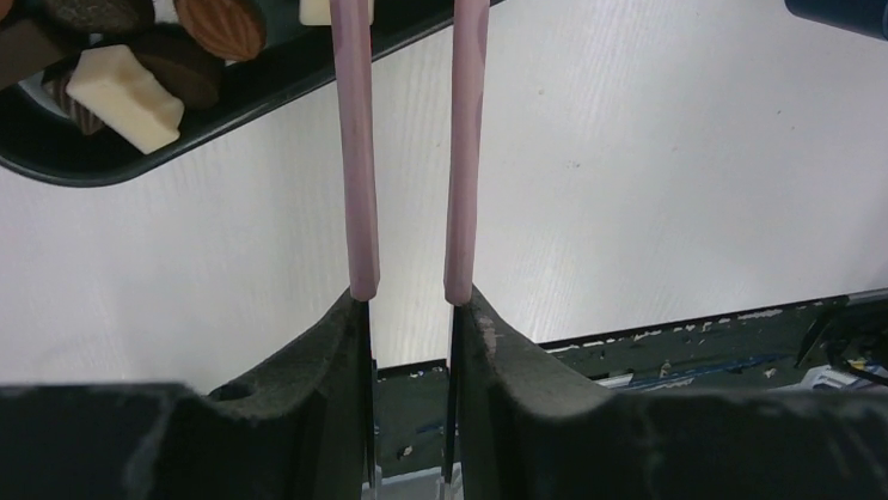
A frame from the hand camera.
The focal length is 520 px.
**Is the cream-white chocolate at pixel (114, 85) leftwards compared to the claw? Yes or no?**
yes

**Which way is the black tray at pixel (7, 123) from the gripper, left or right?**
I'd say left.

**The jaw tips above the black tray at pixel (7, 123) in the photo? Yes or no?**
No.

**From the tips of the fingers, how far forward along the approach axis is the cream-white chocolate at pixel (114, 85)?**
6.1 centimetres.

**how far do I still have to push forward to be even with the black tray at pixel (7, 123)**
6.5 centimetres forward.

